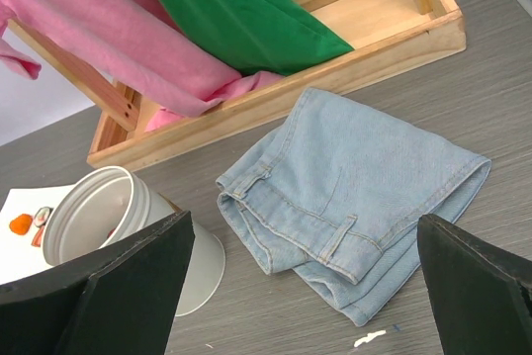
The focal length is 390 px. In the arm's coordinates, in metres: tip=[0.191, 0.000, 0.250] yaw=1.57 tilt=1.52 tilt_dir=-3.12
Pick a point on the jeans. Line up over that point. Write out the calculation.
Jeans: at (324, 200)
Where the gripper would land: (411, 352)
Error right in the picture ≈ -0.068 m
Error up in the picture ≈ 0.159 m
Picture right, in the arm's axes = (cos(yaw), sin(yaw)) = (cos(1.57), sin(1.57)) = (0.001, 1.000)
Picture up, in the arm's axes = (-sin(yaw), cos(yaw)) = (-1.000, 0.001)
Move = error right × picture right + error up × picture up = -0.068 × (0.001, 1.000) + 0.159 × (-1.000, 0.001) = (-0.159, -0.068) m
Target = tip + move = (0.191, 0.000) + (-0.159, -0.068) = (0.032, -0.068) m
Distance to move = √((-0.159)² + (-0.068)²) = 0.173 m
Lined up before moving (within 0.02 m)? 0.173 ≥ 0.02, so no
